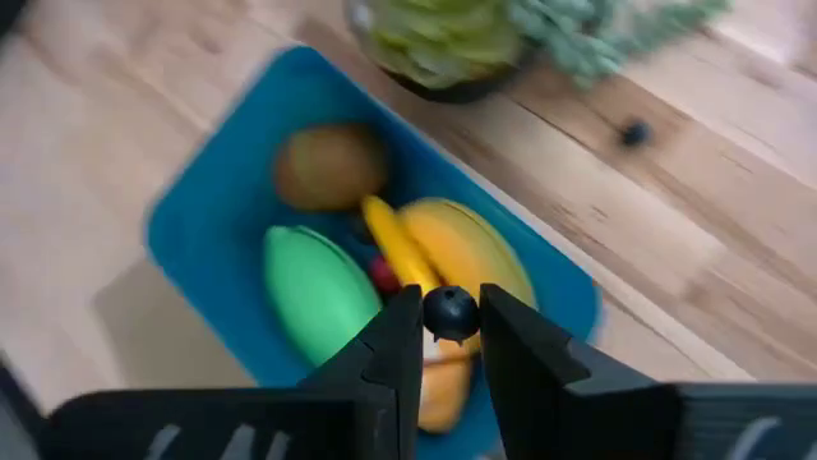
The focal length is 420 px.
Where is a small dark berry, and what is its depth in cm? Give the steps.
Position in the image: (449, 311)
Opposite edges: (451, 286), (451, 340)
Size in the image = 340 − 286 = 54 px
Actual size ≈ 1.3 cm
Depth = focal length × actual size / size in the image = 420 × 1.3 / 54 = 10.1 cm
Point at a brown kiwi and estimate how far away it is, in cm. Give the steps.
Position in the image: (329, 162)
Opposite edges: (275, 167), (387, 167)
Size in the image = 387 − 275 = 112 px
Actual size ≈ 5.7 cm
Depth = focal length × actual size / size in the image = 420 × 5.7 / 112 = 21.4 cm
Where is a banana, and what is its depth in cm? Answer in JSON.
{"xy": [407, 261], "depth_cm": 20.0}
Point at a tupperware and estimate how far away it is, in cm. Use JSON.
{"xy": [218, 203], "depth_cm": 22.1}
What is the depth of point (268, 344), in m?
0.20
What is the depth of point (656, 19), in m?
0.21
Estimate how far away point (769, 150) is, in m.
0.20
